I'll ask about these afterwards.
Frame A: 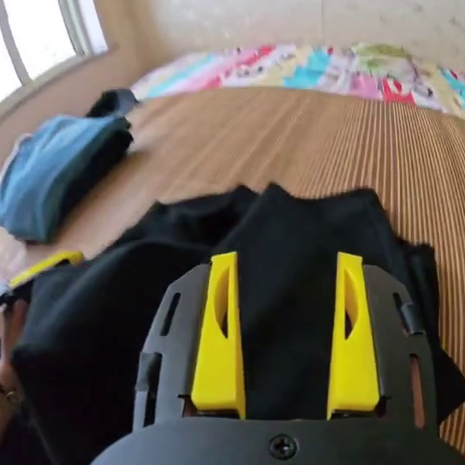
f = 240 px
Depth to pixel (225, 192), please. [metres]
roughly 0.368 metres
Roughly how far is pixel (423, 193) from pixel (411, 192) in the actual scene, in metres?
roughly 0.022 metres
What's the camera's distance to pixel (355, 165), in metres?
roughly 0.374 metres
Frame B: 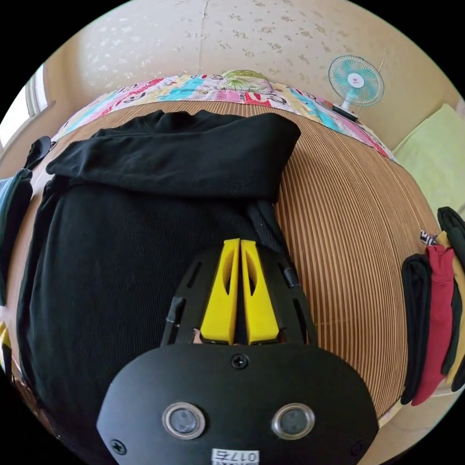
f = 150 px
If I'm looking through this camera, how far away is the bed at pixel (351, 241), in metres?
roughly 0.177 metres
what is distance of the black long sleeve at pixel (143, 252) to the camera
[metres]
roughly 0.138 metres
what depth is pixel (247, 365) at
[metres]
roughly 0.039 metres
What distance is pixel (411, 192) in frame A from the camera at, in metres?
roughly 0.306 metres
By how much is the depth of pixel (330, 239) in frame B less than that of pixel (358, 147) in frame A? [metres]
0.232 metres
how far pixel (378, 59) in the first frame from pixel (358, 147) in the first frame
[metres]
roughly 0.740 metres
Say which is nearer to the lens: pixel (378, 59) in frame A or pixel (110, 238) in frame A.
pixel (110, 238) in frame A
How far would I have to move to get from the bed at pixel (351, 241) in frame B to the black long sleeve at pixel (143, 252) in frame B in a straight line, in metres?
roughly 0.267 metres
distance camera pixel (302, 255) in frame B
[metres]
roughly 0.158 metres
